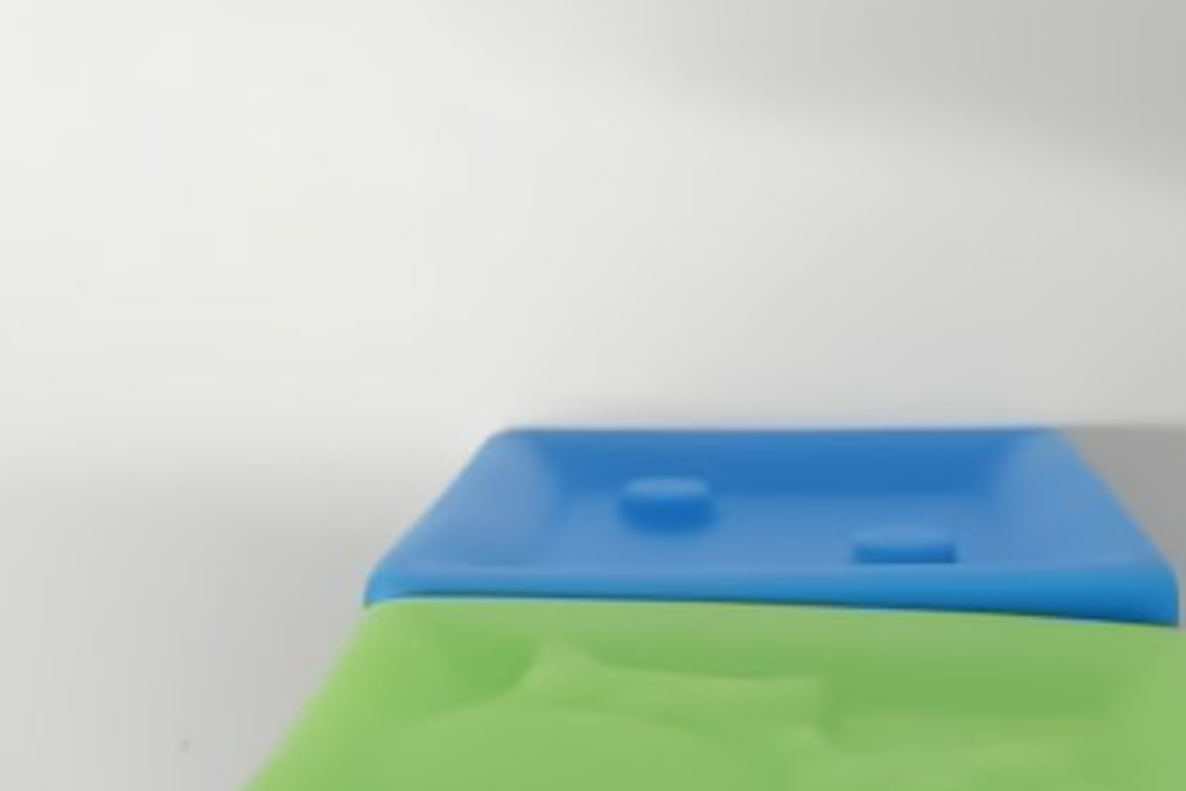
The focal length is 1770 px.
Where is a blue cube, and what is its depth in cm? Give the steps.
Location: (593, 540)
Edges: (434, 507), (1133, 526)
Size in pixels = √((1133 − 434)² + (526 − 507)²) = 699 px
Actual size ≈ 5.3 cm
Depth = focal length × actual size / size in pixels = 1770 × 5.3 / 699 = 13.4 cm
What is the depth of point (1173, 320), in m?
0.163
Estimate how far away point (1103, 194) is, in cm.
15.9
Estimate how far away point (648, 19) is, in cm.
15.6
